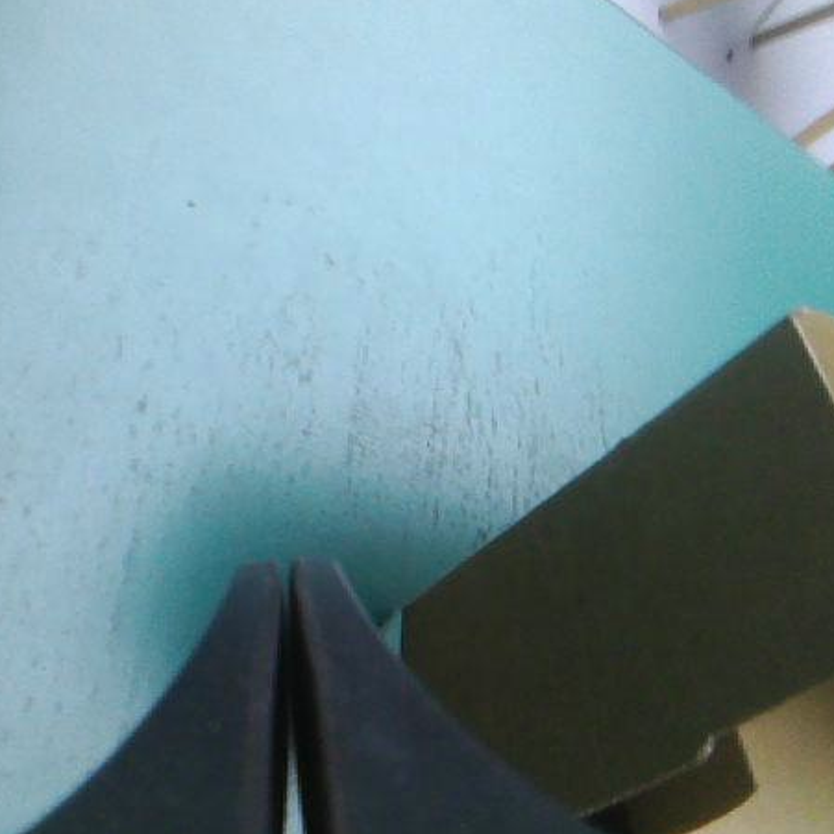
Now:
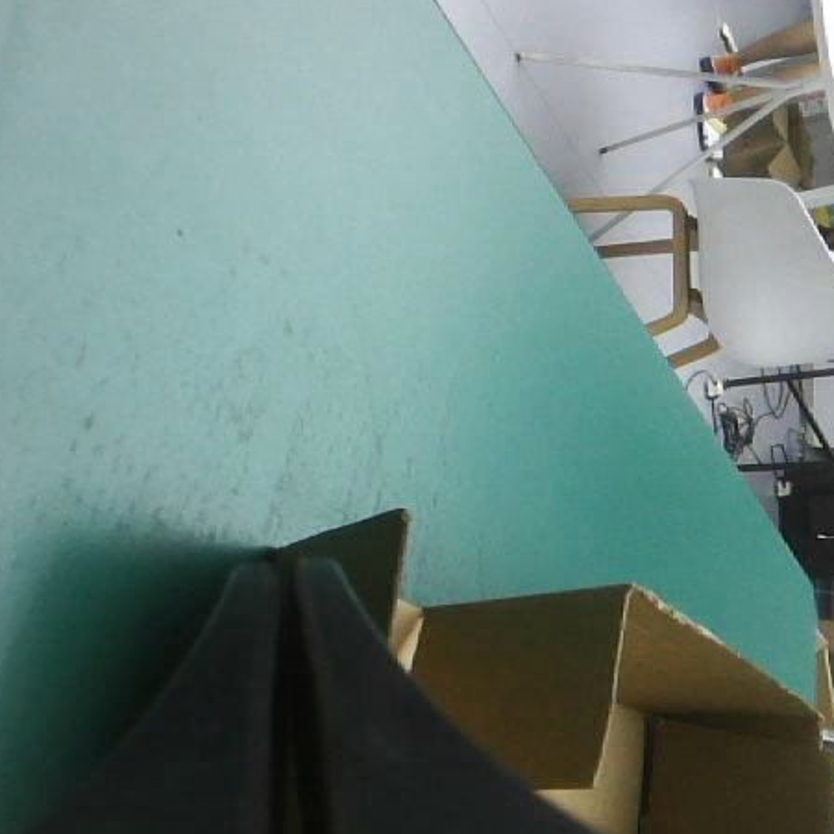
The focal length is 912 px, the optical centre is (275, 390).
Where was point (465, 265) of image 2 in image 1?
[523, 139]
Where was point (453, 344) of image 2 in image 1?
[527, 224]
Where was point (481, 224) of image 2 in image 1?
[535, 90]
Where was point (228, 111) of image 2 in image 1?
[215, 71]
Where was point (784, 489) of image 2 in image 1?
out of view
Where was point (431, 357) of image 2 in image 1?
[502, 245]
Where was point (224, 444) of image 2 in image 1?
[285, 390]
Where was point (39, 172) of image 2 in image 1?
[38, 192]
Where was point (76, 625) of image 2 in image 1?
[173, 586]
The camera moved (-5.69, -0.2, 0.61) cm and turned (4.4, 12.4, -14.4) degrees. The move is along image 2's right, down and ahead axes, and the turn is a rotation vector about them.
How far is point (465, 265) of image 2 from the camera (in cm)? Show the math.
Match in image 1: (523, 139)
Lens distortion: small
With the camera's turn undone = (523, 139) rotated by (-4.4, -12.4, 14.4) degrees = (362, 262)
Parallax in x = 362 - 465 = -103 px
Pixels from centre = 362 - 275 = 87 px
Depth = (focal length * move right - pixels from centre * move ahead) / parallax = (912 * (-5.69) - 87 * 0.61) / (-103) = (-5189.28 - 53.07) / (-103) = -5242.35 / (-103) = 50.9 cm
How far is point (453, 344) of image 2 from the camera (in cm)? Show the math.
Match in image 1: (527, 224)
Lens distortion: small
With the camera's turn undone = (527, 224) rotated by (-4.4, -12.4, 14.4) degrees = (347, 340)
Parallax in x = 347 - 453 = -106 px
Pixels from centre = 347 - 275 = 72 px
Depth = (focal length * move right - pixels from centre * move ahead) / parallax = (912 * (-5.69) - 72 * 0.61) / (-106) = (-5189.28 - 43.92) / (-106) = -5233.2 / (-106) = 49.4 cm
